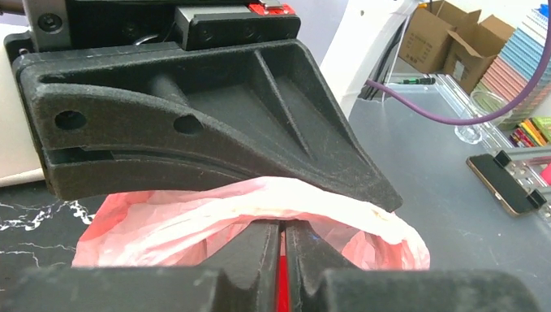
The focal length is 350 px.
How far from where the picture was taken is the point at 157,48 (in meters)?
0.120

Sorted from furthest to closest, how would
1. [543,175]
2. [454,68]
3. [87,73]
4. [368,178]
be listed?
1. [454,68]
2. [543,175]
3. [368,178]
4. [87,73]

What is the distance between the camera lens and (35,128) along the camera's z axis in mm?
102

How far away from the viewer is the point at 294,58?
14.8 centimetres

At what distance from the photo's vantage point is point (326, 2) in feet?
2.247

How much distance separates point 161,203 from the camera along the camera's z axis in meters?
0.134

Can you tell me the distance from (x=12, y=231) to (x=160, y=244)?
0.464 m

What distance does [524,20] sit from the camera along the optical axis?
1981 mm

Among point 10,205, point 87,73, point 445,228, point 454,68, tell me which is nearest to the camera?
point 87,73

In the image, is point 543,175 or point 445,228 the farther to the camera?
point 543,175

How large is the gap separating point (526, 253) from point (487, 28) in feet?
7.464

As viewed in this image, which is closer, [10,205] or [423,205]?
[10,205]

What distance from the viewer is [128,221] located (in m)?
0.137

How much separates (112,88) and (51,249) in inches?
17.57

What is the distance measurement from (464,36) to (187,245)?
9.024 ft

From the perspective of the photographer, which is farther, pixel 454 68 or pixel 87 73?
pixel 454 68

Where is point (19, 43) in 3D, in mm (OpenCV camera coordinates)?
(-78, -34, 110)

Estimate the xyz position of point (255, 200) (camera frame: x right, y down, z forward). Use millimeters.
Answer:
(-6, 14, 114)

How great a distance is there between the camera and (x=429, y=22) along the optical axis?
7.917 ft

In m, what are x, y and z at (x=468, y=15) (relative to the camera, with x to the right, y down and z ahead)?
(1.357, -0.988, 2.418)

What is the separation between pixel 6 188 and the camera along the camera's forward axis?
1.650 ft

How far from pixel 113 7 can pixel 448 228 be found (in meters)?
0.616

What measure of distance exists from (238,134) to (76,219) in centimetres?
46.1
